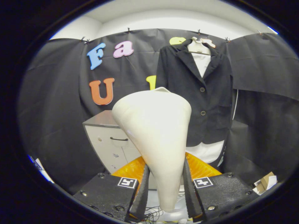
the grey cabinet at 105,137 camera range:
52.3 centimeters
3D dist the surface at 109,118 to the grey cabinet at 105,137:
13.2 centimeters
the surface at 237,100 ↔ the white shirt at 202,64 distance:
73.0 centimeters
the white shirt at 202,64 camera depth:
32.2 centimeters
measured depth of the surface at 89,105:
79.8 centimeters
3D distance between the surface at 123,148 and the surface at 98,94:
54.6 centimeters
